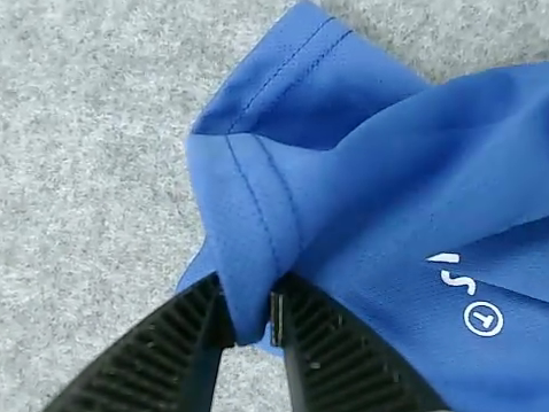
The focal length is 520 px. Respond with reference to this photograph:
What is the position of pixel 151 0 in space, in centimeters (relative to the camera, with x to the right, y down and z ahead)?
(-4.4, -7.3, 18.4)

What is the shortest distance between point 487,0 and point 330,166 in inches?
3.17

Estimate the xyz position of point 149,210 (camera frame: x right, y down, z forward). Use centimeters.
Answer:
(-4.7, 0.2, 19.5)

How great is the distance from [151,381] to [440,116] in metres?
0.101

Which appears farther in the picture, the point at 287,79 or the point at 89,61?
the point at 89,61

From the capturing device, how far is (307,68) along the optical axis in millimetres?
156

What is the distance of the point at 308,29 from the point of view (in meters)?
0.154

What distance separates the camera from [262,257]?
4.93 inches

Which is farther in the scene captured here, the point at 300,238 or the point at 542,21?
the point at 542,21

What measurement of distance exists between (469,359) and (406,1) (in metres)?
0.115

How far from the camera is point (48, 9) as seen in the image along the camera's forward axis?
19.0 centimetres

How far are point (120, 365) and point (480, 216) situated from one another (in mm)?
103

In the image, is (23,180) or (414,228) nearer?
(414,228)

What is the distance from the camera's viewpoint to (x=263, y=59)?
156 mm

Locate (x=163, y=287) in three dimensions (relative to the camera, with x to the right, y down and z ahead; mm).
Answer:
(-42, 31, 198)

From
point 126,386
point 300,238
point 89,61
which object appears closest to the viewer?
point 126,386

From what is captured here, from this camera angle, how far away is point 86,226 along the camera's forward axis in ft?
0.657

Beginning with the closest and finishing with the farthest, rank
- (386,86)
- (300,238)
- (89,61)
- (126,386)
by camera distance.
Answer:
(126,386), (300,238), (386,86), (89,61)

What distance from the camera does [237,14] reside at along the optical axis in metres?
0.179

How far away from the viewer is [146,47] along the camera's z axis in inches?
7.35

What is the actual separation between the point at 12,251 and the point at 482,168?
175mm

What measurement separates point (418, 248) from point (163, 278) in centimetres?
9.6

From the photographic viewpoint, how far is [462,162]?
0.145 meters
